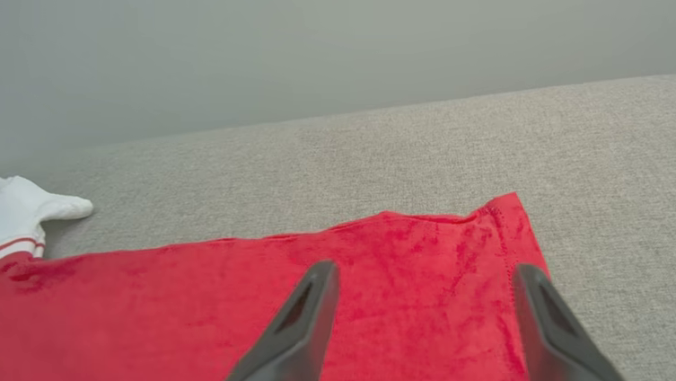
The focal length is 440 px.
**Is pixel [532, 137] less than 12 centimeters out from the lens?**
nope

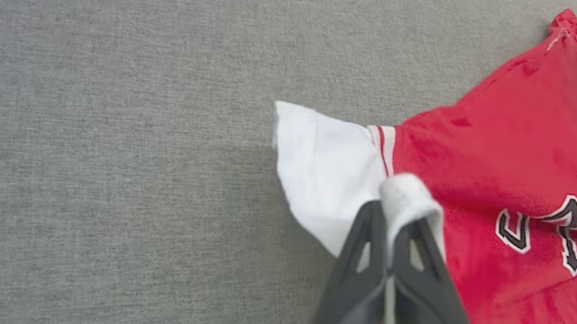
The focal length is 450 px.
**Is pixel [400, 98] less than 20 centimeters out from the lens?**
nope

